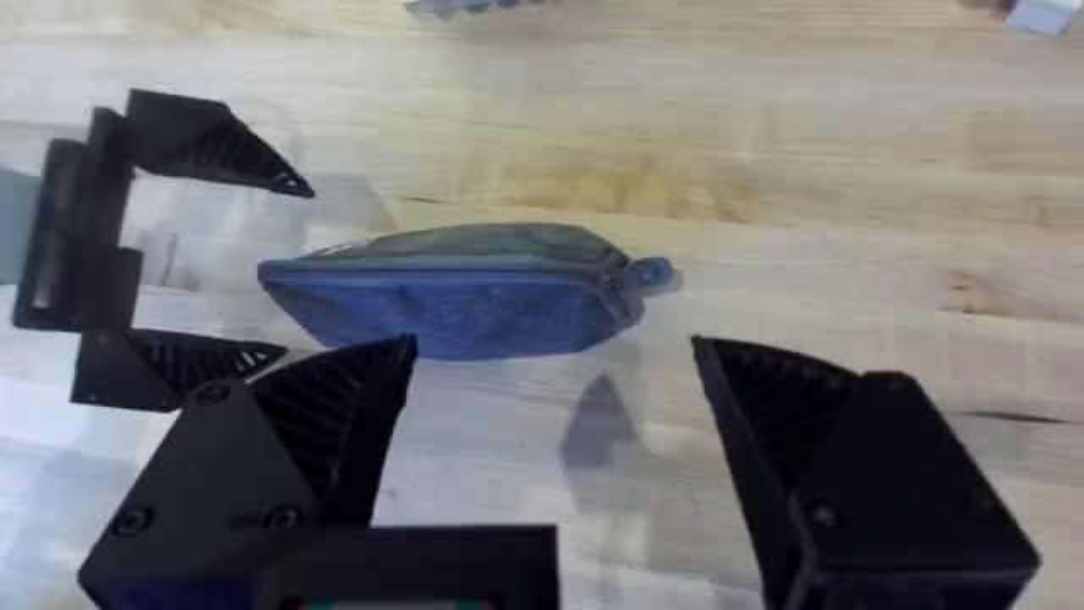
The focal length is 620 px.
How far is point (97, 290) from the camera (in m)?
0.341
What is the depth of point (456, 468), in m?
0.419
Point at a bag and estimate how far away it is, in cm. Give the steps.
Position in the image: (458, 305)
Edges: (274, 299), (666, 285)
Apparent span = √((666 − 274)² + (299 − 285)²) = 392 px
Actual span ≈ 24.9 cm
Depth = focal length × actual span ÷ apparent span = 620 × 24.9 ÷ 392 = 39.4 cm
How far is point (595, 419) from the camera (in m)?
0.406
